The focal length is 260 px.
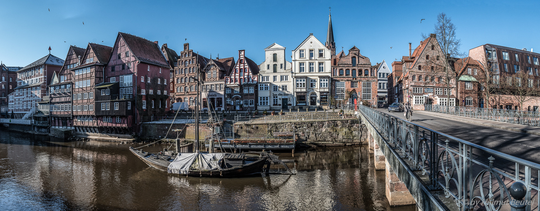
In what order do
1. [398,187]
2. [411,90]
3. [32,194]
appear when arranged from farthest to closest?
[411,90]
[32,194]
[398,187]

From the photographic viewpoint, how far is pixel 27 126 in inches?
2180

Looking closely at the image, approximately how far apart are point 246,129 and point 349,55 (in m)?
26.9

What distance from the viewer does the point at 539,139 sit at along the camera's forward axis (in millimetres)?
11898

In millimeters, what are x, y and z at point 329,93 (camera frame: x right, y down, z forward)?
(11246, -2361, 49000)

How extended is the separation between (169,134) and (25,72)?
52346 millimetres

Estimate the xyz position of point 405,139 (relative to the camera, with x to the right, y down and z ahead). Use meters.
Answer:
(3.92, 1.00, 7.49)

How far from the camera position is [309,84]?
4938 centimetres

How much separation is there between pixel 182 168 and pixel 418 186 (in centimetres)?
1814

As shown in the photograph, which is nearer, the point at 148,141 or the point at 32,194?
the point at 32,194

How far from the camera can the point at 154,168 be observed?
23.6 meters

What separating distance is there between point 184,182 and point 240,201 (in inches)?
238

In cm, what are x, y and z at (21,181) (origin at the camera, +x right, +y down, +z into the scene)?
(-1991, 609, 2067)

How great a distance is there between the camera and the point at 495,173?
3.10 m

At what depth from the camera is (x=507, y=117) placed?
21.4m

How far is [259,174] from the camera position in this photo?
2100 centimetres

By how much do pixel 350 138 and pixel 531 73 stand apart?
4282 cm

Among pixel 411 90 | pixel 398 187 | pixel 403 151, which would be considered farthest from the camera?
pixel 411 90

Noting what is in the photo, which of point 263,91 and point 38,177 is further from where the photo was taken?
point 263,91

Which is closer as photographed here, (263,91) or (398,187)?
(398,187)

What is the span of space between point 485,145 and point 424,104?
126ft

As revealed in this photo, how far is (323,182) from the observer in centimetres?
1891

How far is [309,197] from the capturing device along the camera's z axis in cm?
1617
